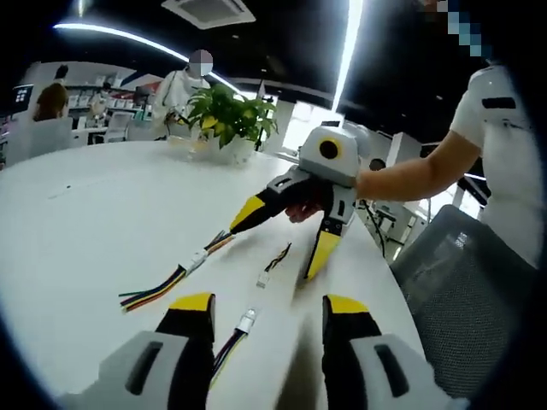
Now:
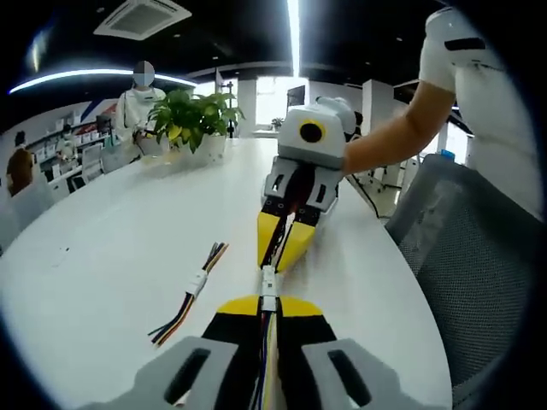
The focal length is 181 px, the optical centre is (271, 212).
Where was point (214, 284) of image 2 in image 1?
[211, 268]
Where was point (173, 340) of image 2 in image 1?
[147, 309]
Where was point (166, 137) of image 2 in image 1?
[198, 125]
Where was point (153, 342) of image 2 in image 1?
[122, 304]
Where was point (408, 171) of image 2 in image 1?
[415, 228]
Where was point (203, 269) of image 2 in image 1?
[205, 249]
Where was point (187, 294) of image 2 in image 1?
[180, 267]
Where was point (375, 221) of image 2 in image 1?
[381, 259]
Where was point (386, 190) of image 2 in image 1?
[389, 244]
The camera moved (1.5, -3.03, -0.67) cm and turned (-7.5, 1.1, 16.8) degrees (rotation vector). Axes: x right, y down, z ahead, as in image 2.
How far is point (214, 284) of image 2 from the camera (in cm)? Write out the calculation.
In image 1: (211, 268)
Lens distortion: too large to triangulate
Depth: about 18.0 cm
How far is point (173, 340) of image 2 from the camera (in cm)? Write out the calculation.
In image 1: (147, 309)
Lens distortion: too large to triangulate
Depth: about 11.3 cm
